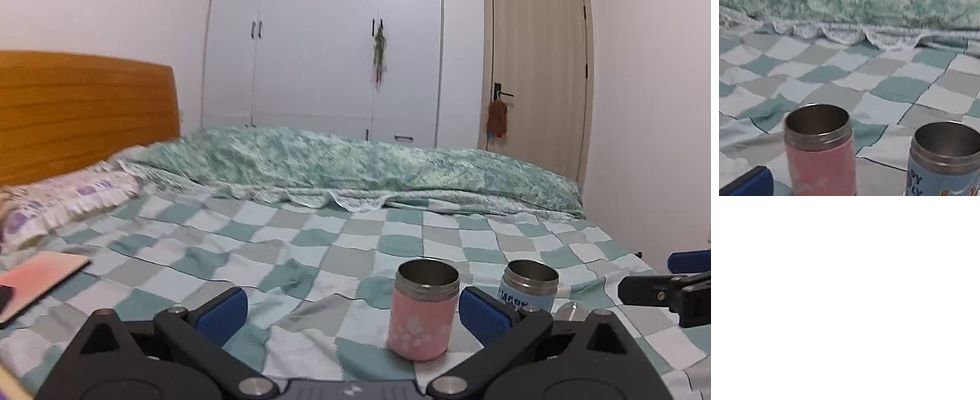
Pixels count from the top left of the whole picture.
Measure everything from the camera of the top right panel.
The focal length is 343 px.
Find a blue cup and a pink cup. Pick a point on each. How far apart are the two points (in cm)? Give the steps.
Blue cup: at (947, 177), depth ≈ 32.3 cm
Pink cup: at (821, 156), depth ≈ 35.8 cm
Difference in the image plane ≈ 13.0 cm
Depth difference = 35.8 - 32.3 = 3.5 cm
Distance = sqrt(difference in the image plane^2 + depth difference^2) = sqrt(13.0^2 + 3.5^2) = 13.5 cm
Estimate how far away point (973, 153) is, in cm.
34.6
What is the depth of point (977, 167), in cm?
33.0
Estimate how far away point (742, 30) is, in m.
1.012
